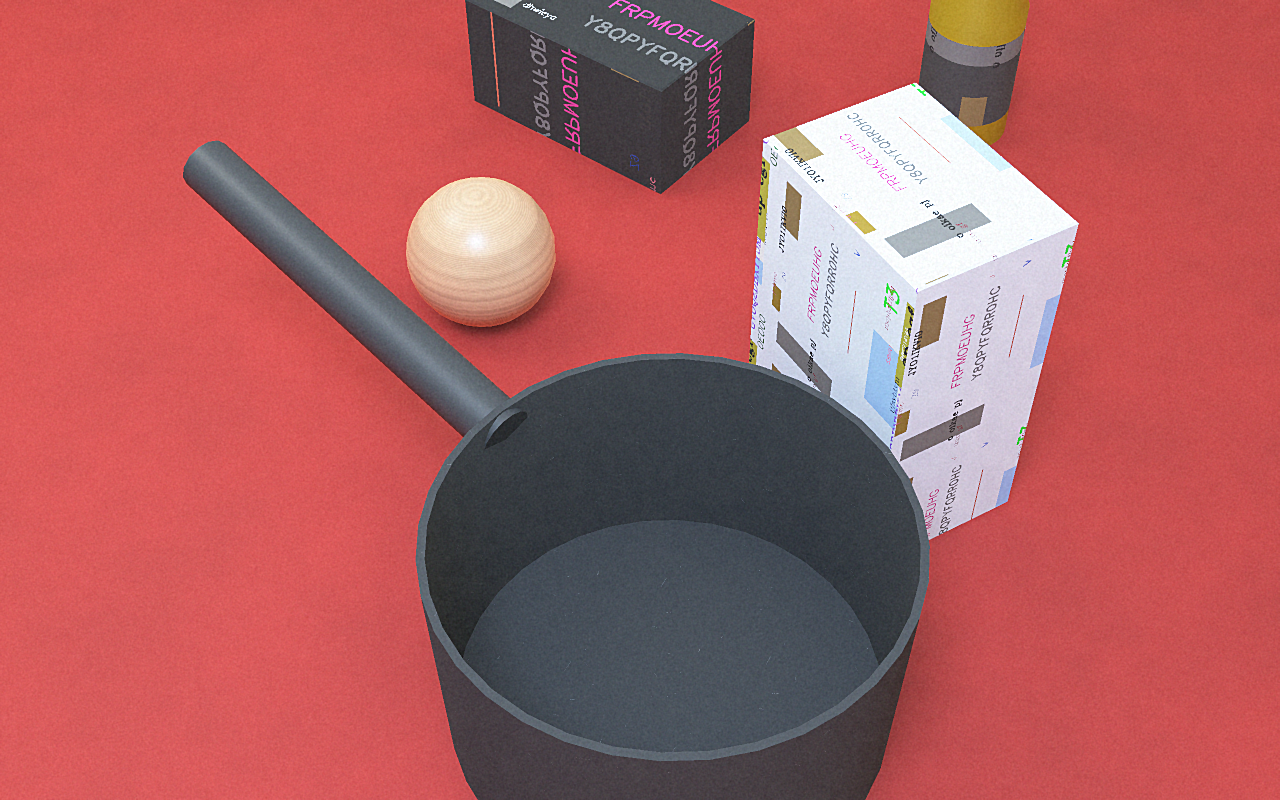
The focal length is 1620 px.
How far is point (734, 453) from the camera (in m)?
0.623
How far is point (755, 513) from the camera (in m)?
0.642
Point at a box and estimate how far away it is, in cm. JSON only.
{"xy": [911, 289], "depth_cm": 53.7}
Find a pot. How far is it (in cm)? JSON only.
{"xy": [637, 556], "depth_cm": 64.5}
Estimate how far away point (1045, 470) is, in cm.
68.0
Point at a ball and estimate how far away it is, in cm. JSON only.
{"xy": [480, 251], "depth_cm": 69.2}
